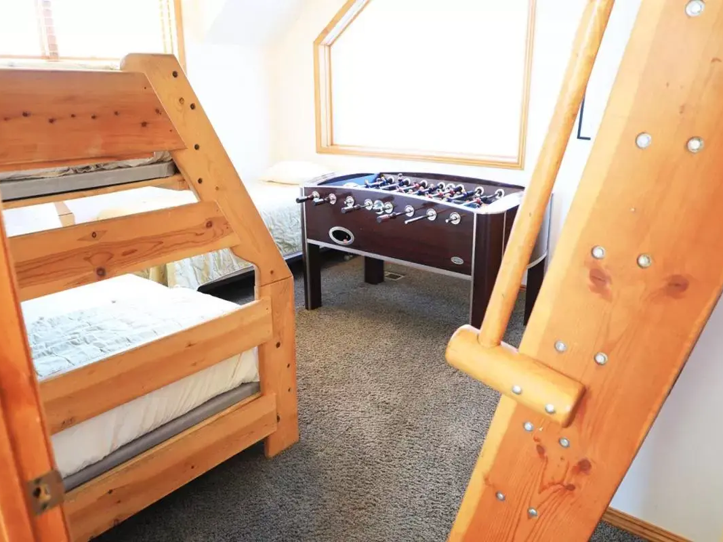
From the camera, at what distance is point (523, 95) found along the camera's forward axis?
3.45m

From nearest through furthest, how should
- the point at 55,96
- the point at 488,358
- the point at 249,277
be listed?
the point at 488,358, the point at 55,96, the point at 249,277

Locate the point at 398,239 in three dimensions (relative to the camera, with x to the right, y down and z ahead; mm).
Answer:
(189, -164, 2910)

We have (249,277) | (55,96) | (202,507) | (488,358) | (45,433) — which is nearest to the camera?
(45,433)

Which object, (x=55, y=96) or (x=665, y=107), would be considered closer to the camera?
(x=665, y=107)

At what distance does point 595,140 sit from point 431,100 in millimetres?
3508

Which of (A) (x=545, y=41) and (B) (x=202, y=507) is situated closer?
(B) (x=202, y=507)

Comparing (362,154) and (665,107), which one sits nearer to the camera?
(665,107)

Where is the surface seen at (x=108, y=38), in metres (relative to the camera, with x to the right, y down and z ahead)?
(-1.76, -1.62, 3.85)

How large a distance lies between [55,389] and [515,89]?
3.16 metres

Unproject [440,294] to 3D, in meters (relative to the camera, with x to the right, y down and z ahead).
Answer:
(0.52, 0.15, 3.68)

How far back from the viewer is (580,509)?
31.6 inches

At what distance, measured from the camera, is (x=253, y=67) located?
15.2 ft

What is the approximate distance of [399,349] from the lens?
2918 mm

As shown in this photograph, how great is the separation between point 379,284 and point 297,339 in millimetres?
1019

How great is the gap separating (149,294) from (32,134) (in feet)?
3.36

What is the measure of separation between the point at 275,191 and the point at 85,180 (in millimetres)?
2669

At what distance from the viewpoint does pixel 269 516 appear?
1.77 m

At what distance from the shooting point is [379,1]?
13.4 ft

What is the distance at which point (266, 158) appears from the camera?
194 inches

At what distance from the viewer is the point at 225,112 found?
4.49 m

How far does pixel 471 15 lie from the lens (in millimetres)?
3658

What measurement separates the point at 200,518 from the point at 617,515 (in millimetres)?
1275
